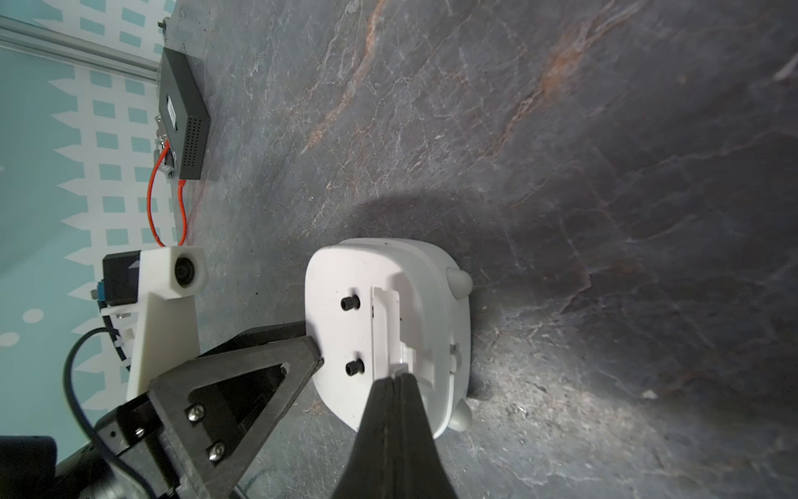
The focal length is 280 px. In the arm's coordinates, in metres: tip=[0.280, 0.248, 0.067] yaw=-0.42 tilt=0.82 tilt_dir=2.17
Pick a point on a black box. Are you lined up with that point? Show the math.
Black box: at (184, 113)
Where the gripper would land, going straight down: (444, 367)
Error right in the picture ≈ -0.397 m
Error up in the picture ≈ 0.187 m
Picture right, in the arm's axes = (cos(yaw), sin(yaw)) = (cos(-0.42), sin(-0.42)) = (0.913, -0.408)
Picture up, in the arm's axes = (-sin(yaw), cos(yaw)) = (0.408, 0.913)
Move = error right × picture right + error up × picture up = -0.397 × (0.913, -0.408) + 0.187 × (0.408, 0.913) = (-0.286, 0.333) m
New position = tip + move = (0.280, 0.248) + (-0.286, 0.333) = (-0.006, 0.581) m
Distance to move = √((-0.286)² + 0.333²) = 0.439 m
Lined up (within 0.02 m)? 0.439 ≥ 0.02, so no
